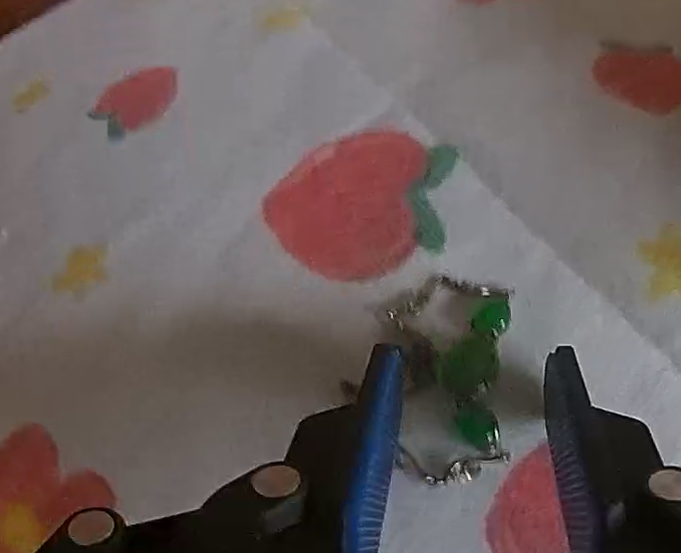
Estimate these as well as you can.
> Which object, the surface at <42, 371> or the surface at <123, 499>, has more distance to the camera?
Between the surface at <42, 371> and the surface at <123, 499>, the one lying at greater depth is the surface at <42, 371>.
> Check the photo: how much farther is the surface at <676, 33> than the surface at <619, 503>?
The distance from the camera to the surface at <676, 33> exceeds that to the surface at <619, 503> by 10.5 centimeters.
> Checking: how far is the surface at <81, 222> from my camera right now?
The distance between the camera and the surface at <81, 222> comes out to 18.2 centimeters.
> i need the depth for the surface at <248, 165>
The surface at <248, 165> sits 18.0 centimeters from the camera.
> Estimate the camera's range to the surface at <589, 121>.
The surface at <589, 121> sits 16.4 centimeters from the camera.
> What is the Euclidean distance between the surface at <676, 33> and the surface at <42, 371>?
Straight-line distance, the surface at <676, 33> to the surface at <42, 371>: 22.6 centimeters.
